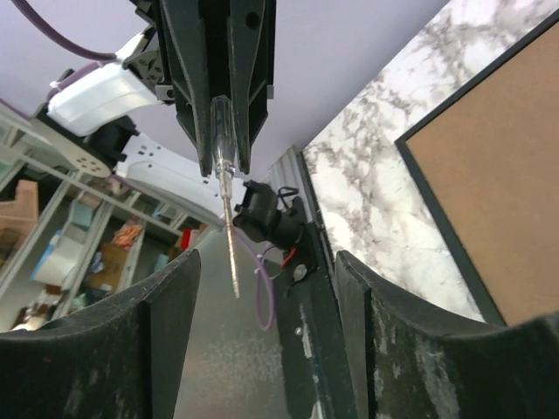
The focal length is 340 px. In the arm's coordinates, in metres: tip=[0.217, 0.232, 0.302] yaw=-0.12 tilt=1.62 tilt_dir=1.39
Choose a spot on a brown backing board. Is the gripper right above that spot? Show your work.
Brown backing board: pixel (486, 156)
Where the gripper would land: (519, 393)
Error right in the picture ≈ 0.081 m (as if seen from straight overhead; perspective puts the point's pixel left of the landing spot)
Error up in the picture ≈ 0.247 m
Picture right, in the arm's axes = (cos(yaw), sin(yaw)) = (cos(-0.12), sin(-0.12)) = (0.993, -0.120)
Picture up, in the arm's axes = (-sin(yaw), cos(yaw)) = (0.120, 0.993)
Move = error right * picture right + error up * picture up = 0.081 * (0.993, -0.120) + 0.247 * (0.120, 0.993) = (0.110, 0.236) m
Target = tip + move = (0.217, 0.232) + (0.110, 0.236) = (0.327, 0.468) m
Length of the move = sqrt(0.110^2 + 0.236^2) = 0.260 m
Lined up (within 0.02 m)? 0.260 >= 0.02, so no
